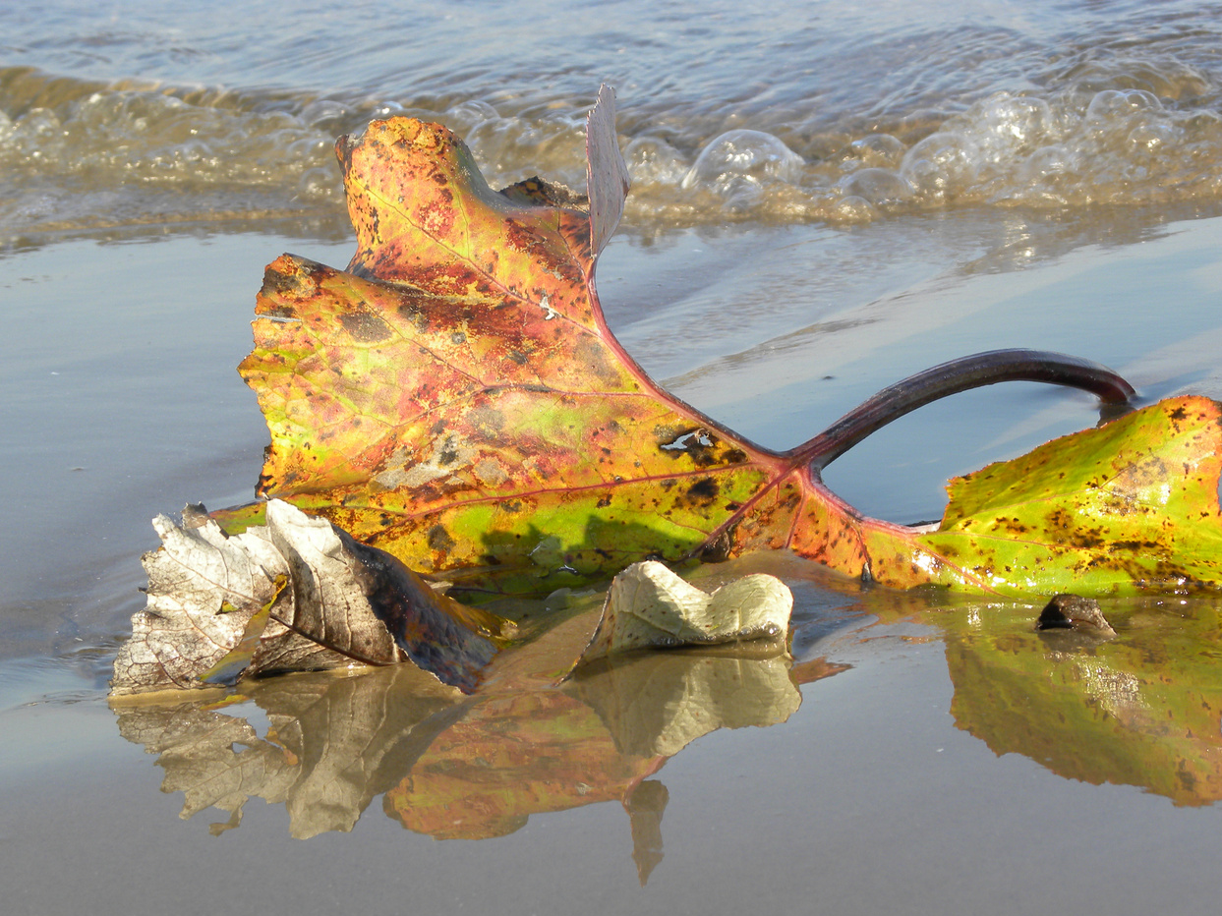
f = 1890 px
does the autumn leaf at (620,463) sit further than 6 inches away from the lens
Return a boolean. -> True
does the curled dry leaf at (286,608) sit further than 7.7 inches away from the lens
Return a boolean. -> True
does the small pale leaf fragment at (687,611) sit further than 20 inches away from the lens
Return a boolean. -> False
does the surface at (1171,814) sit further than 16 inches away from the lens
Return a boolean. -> False
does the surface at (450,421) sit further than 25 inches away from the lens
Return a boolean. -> False
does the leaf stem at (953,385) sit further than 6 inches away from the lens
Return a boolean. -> True
